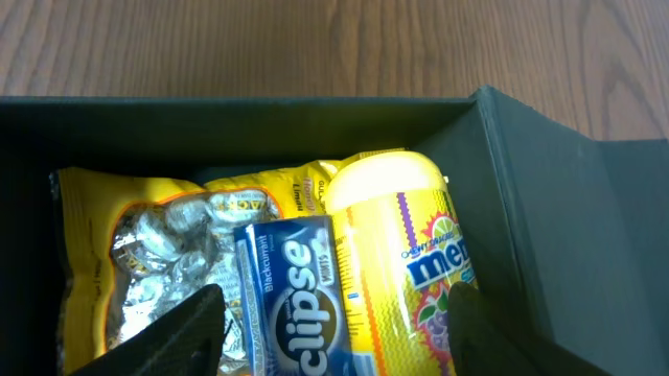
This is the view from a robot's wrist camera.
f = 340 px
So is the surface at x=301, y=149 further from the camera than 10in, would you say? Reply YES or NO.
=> NO
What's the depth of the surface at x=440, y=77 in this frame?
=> 23.9cm
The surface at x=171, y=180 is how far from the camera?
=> 15.5cm
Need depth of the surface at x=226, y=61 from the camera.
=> 20.5cm
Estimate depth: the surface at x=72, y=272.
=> 13.0cm
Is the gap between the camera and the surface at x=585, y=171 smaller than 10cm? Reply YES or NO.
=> NO
